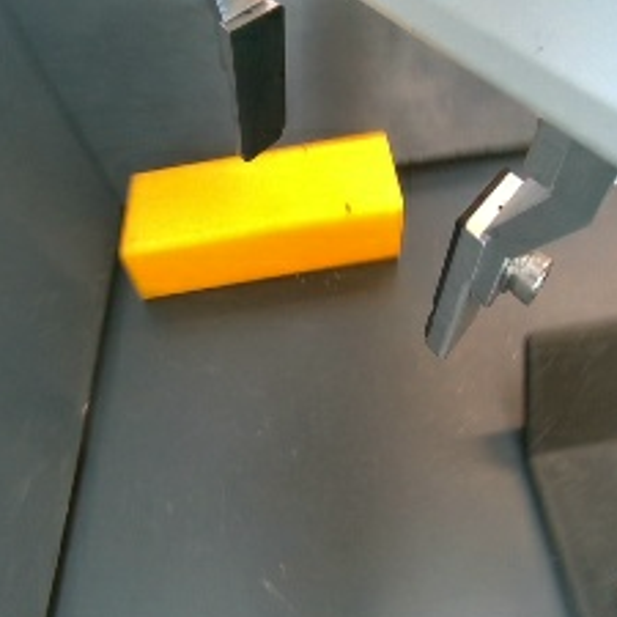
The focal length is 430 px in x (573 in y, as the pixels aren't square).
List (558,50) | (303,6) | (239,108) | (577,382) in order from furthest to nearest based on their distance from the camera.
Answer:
(303,6) → (577,382) → (239,108) → (558,50)

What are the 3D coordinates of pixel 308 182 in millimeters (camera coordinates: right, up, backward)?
(0, 52, -237)

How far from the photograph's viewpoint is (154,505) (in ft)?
0.637

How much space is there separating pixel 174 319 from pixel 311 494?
10.7 centimetres

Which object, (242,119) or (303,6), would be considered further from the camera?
(303,6)

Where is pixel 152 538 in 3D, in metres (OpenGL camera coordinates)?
(-0.068, -0.076, -0.188)

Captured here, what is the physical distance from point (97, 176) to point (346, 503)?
20.8 centimetres

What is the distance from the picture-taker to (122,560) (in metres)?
0.185

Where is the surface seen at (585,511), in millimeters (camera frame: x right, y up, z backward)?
(115, -63, -174)

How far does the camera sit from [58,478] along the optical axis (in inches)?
7.49

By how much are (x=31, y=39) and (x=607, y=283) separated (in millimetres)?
350

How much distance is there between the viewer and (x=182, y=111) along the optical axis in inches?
10.45

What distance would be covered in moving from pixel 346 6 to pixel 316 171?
0.085 meters

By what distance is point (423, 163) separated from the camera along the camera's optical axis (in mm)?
276

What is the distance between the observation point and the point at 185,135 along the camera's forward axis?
0.877 feet

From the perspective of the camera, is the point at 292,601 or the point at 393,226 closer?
the point at 292,601

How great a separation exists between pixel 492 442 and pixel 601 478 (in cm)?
4.4

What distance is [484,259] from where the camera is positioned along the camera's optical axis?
0.108 m

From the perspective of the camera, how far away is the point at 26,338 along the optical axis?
0.656 feet

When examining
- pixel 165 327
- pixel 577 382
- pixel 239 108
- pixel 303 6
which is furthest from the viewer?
pixel 303 6

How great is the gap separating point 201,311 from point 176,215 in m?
0.042

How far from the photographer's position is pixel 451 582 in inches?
6.78

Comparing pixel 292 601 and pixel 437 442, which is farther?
pixel 437 442
